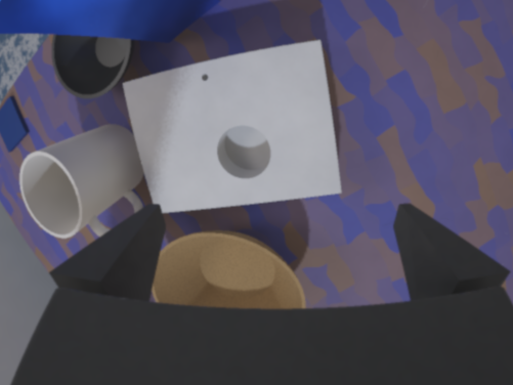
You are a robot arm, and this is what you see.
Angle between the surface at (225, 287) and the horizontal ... 1°
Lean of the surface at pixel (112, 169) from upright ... 0°
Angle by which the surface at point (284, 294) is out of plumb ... 32°
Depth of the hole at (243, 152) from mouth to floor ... 24 mm
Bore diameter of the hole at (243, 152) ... 45 mm
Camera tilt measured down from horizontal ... 66°
